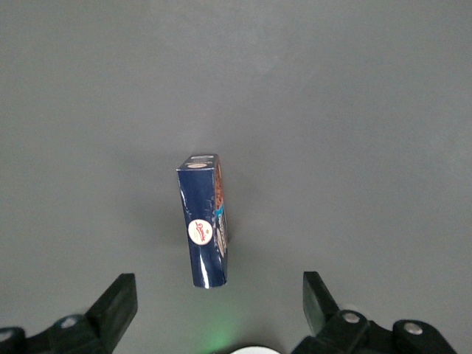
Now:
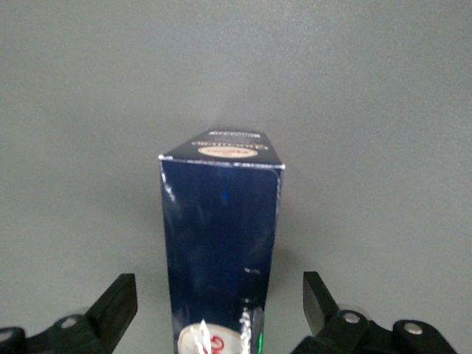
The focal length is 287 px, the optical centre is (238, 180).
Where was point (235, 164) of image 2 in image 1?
moved
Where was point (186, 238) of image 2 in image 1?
moved
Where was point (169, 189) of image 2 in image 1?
moved
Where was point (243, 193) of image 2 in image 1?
moved
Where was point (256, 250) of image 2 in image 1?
moved
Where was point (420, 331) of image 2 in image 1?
on the gripper
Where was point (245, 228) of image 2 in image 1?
moved
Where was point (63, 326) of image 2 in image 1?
on the gripper
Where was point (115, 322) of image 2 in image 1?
on the gripper
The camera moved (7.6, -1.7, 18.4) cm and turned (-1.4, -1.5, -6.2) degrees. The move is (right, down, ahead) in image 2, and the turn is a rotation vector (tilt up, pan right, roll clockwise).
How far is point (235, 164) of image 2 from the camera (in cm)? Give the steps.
In image 1: it moved, so can't triangulate
Estimated depth ≈ 10.2 cm
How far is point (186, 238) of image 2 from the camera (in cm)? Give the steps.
In image 1: it moved, so can't triangulate
Estimated depth ≈ 11.0 cm
